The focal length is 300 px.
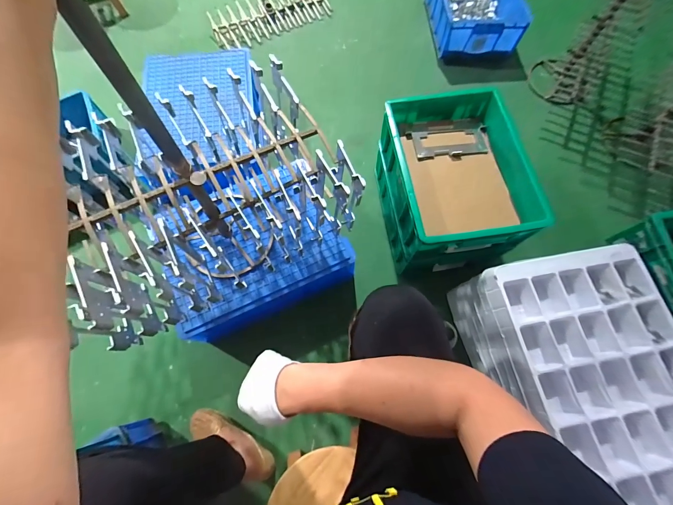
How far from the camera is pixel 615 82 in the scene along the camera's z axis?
0.951 metres

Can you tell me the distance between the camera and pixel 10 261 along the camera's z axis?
16.6 centimetres

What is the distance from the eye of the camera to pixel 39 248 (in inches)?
7.12

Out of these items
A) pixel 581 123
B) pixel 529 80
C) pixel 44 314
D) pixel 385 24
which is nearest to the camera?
pixel 44 314

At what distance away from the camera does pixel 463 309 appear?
2.549 feet

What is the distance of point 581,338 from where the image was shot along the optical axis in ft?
1.918

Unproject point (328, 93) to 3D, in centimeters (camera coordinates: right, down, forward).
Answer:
(-3.0, -57.1, 107.2)

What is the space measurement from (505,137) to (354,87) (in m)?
0.588

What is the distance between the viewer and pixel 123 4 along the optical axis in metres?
1.135

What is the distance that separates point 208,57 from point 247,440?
92.8cm

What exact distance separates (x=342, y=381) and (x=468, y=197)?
55.6 centimetres

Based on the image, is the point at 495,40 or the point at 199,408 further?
the point at 495,40

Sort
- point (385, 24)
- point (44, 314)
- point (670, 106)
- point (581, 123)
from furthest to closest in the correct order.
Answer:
point (385, 24)
point (581, 123)
point (670, 106)
point (44, 314)

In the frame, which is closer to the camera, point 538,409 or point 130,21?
point 538,409

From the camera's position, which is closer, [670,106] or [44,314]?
[44,314]

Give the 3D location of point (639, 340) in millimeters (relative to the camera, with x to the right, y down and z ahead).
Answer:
(606, 176, 595)

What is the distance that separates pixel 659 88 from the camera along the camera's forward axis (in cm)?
83.5

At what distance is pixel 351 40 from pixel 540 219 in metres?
0.963

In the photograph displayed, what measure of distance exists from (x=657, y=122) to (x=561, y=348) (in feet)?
2.242

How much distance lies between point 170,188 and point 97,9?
1.290m

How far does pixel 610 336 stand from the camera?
1.898 ft

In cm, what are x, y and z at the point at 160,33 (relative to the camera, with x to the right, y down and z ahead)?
(-69.4, -86.1, 117.5)

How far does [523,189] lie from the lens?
2.268 ft
